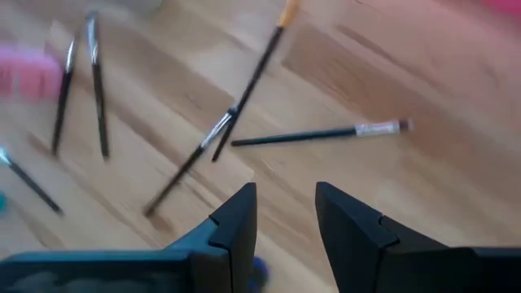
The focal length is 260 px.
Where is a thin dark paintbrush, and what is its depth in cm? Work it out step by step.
Pixel: (393, 127)
Edges: (233, 145), (412, 125)
Size in pixels = √((412 − 233)² + (145 − 125)²) = 180 px
Real size ≈ 14.4 cm
Distance from the camera = focal length × real size / size in pixels = 260 × 14.4 / 180 = 20.8 cm
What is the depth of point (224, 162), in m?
0.243
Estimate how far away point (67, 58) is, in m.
0.285
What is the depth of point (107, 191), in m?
0.291
